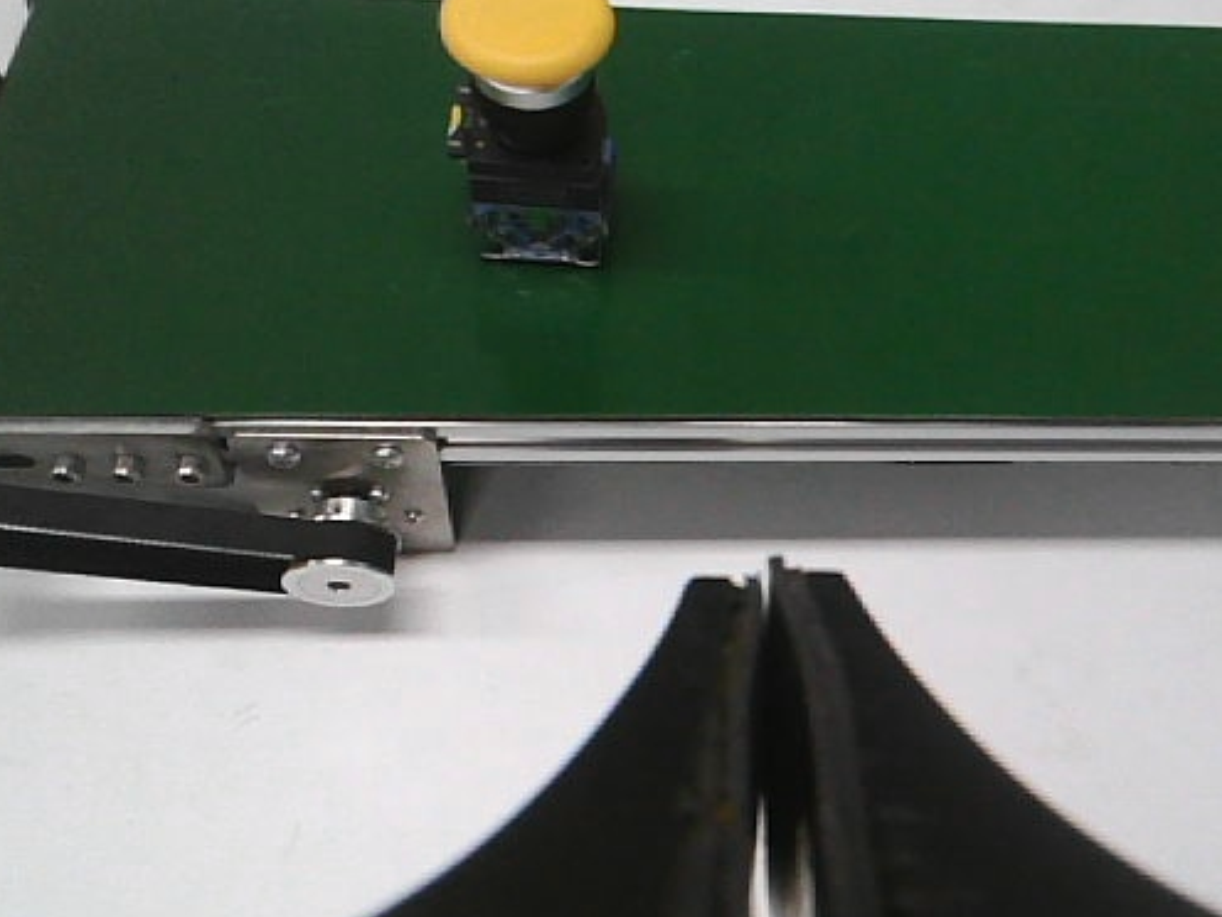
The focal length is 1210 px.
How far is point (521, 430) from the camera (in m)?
0.300
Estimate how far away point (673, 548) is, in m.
0.359
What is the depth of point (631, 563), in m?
0.355
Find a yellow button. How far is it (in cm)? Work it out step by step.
Pixel: (523, 23)
Edges: (442, 22), (614, 22)
Size in the image = 614 − 442 = 172 px
Real size ≈ 3.7 cm
Depth = focal length × real size ÷ size in the image = 1210 × 3.7 ÷ 172 = 26.0 cm
